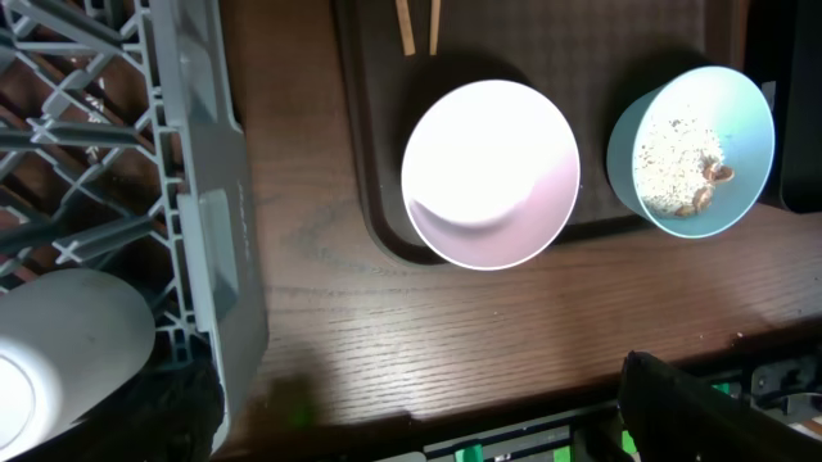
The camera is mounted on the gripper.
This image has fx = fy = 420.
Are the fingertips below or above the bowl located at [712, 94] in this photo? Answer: Below.
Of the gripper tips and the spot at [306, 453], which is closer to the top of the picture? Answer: The gripper tips.
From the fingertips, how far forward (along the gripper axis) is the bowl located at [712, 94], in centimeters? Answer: 25.2 cm.
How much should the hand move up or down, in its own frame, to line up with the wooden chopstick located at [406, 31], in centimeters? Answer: 7.0 cm up.
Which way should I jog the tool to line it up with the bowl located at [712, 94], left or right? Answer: Right.
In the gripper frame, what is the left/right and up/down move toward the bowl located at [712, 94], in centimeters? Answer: 22.3 cm right; 2.9 cm up.
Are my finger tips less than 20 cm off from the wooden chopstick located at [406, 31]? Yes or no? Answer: No.
